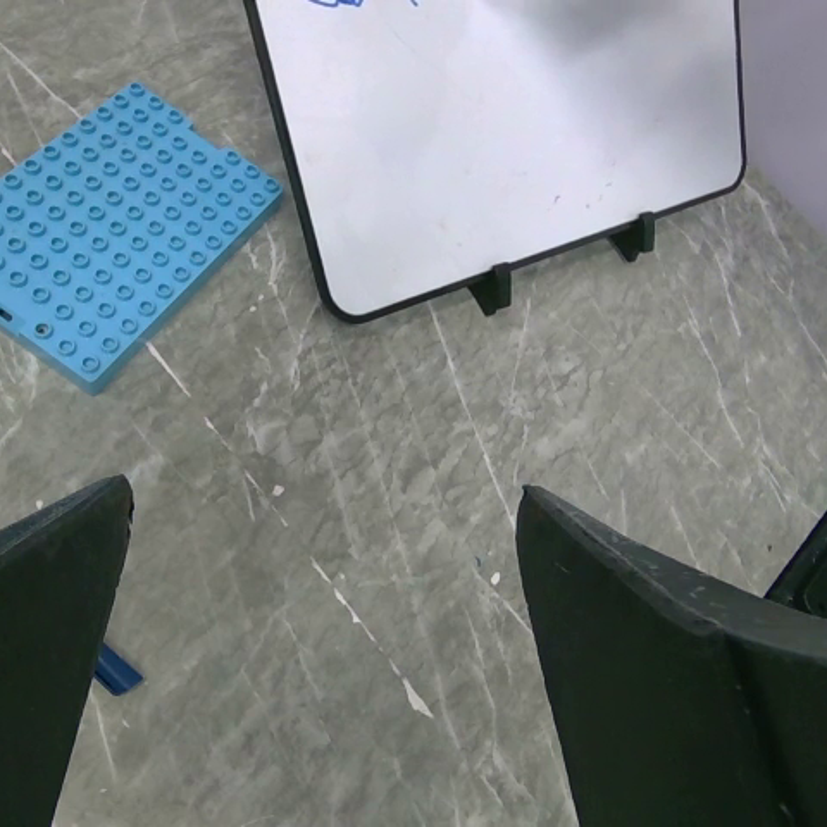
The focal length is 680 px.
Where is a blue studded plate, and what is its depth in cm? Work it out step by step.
Location: (78, 254)
Edge pixels: (28, 158), (179, 304)
Apparent size = √((179 - 28)² + (304 - 158)²) = 210 px
True size ≈ 13.1 cm
Distance = focal length · true size / apparent size = 680 · 13.1 / 210 = 42.4 cm
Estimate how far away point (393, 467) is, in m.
0.419
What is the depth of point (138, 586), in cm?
35.2
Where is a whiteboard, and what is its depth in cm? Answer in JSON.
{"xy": [464, 136], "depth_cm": 42.0}
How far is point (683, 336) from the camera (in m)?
0.535
